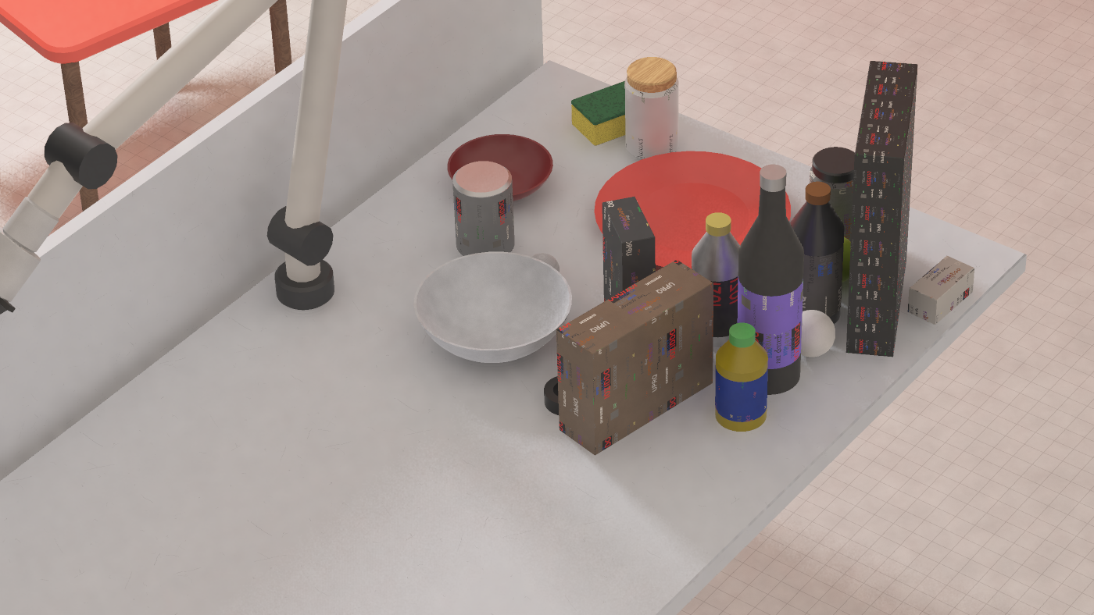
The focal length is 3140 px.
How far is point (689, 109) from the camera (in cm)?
537.1
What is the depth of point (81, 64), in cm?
552.7
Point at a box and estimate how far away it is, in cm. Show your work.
Pixel: (881, 207)
Edges: (872, 354), (888, 62)
Span in the image = √((888 - 872)² + (354 - 62)²) = 292 px
Real span ≈ 35.1 cm
Depth = focal length · real span / span in the image = 3140 · 35.1 / 292 = 377.4 cm
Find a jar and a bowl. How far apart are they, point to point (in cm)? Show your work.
Jar: at (652, 108), depth ≈ 404.9 cm
Bowl: at (509, 154), depth ≈ 410.6 cm
Gap in the image plane ≈ 19.3 cm
Depth gap = 410.6 - 404.9 = 5.7 cm
Distance = √(gap in the image plane² + depth gap²) = √(19.3² + 5.7²) = 20.1 cm
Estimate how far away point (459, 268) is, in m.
3.867
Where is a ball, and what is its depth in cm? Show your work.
Pixel: (816, 333)
Edges: (817, 356), (819, 311)
Span in the image = √((819 - 817)² + (356 - 311)²) = 45 px
Real span ≈ 5.3 cm
Depth = focal length · real span / span in the image = 3140 · 5.3 / 45 = 369.8 cm
